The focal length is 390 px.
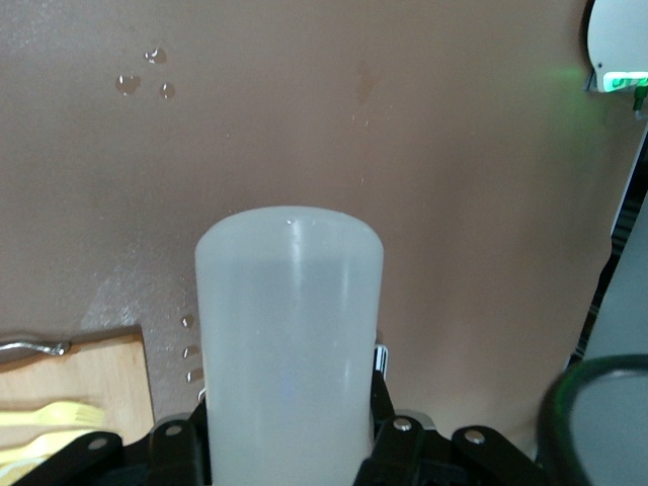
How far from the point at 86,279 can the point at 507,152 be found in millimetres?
527

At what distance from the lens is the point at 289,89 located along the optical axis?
37.3cm

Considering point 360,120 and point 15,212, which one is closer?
point 15,212

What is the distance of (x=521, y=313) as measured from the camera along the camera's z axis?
2.307ft

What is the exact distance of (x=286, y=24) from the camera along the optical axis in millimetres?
350

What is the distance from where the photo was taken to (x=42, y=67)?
287 millimetres

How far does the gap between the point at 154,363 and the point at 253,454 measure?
0.35 m

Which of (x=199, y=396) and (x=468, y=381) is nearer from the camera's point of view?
(x=199, y=396)

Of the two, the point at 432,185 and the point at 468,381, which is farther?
the point at 468,381

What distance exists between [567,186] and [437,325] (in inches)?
12.09

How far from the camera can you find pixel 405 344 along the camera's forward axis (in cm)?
59.1

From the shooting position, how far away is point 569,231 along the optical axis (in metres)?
0.68

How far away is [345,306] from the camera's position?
0.403 feet

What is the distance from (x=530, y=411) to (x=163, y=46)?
0.97m

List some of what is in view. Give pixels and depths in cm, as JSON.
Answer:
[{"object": "squeeze bottle", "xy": [289, 344], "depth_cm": 11.7}]

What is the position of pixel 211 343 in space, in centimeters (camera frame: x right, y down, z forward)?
(-3.7, 3.1, 12.4)

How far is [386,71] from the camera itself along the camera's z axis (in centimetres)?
41.1

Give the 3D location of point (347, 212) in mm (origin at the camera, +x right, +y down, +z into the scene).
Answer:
(25, -38, 456)
